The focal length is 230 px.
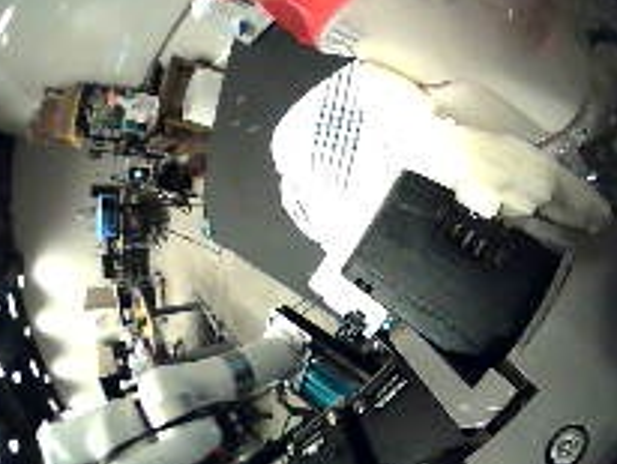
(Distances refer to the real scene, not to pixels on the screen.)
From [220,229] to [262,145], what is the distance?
0.253m

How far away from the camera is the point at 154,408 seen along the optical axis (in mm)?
232

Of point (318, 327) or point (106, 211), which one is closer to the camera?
point (318, 327)

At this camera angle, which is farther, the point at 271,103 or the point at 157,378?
the point at 271,103

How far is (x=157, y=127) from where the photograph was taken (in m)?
1.073

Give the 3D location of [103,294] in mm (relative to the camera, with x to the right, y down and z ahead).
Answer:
(-4757, 1435, 3891)

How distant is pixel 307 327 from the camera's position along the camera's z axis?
0.478m

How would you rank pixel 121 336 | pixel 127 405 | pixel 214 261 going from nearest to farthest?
pixel 127 405 < pixel 214 261 < pixel 121 336

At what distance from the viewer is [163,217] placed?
3834mm

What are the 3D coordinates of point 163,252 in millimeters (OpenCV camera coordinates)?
(-2848, 393, 3921)

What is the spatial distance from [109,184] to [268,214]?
572.2 cm

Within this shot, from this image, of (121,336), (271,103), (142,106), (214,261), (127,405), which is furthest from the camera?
(121,336)

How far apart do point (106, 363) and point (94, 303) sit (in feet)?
5.225

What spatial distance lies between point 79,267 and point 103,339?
199.2cm

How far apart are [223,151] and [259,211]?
0.247 meters

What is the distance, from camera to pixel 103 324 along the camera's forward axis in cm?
404.1

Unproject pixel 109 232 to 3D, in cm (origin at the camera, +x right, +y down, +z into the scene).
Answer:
(-396.2, -5.0, 352.4)

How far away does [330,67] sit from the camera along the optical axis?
0.337m

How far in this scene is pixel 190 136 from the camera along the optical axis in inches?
47.94

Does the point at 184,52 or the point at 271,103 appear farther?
the point at 184,52

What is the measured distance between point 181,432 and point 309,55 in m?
0.658

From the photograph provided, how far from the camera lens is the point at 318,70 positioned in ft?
1.165

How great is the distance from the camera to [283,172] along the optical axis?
320mm
